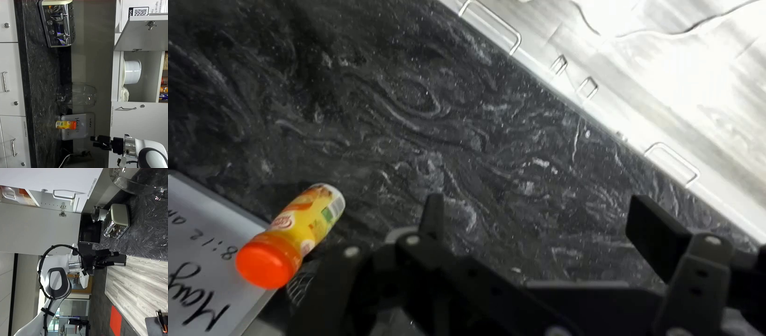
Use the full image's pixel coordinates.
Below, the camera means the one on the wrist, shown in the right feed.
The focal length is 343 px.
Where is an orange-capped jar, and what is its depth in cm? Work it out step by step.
Position in the image: (294, 233)
Opposite edges: (275, 218), (309, 252)
Apparent size = sqrt((309 - 275)**2 + (252 - 218)**2) = 48 px
Real size ~ 6.4 cm
Distance from the camera = focal length * real size / apparent size = 343 * 6.4 / 48 = 45.7 cm
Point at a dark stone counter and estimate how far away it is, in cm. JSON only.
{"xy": [401, 117], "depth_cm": 47.0}
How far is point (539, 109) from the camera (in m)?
0.442
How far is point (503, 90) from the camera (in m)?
0.438
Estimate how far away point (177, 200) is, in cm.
56.6
